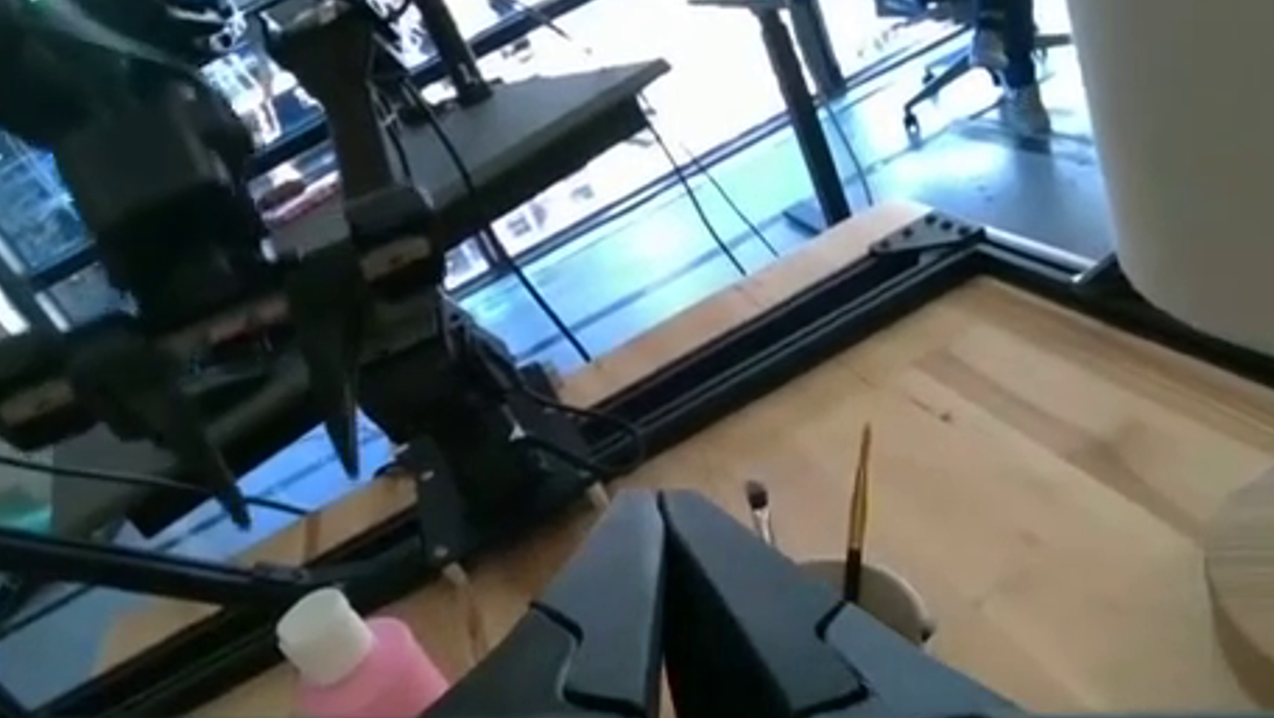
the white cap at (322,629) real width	2.7 centimeters
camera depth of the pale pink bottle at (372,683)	31.7 centimeters
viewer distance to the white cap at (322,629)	31.5 centimeters
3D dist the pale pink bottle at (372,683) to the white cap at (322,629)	2.6 centimeters
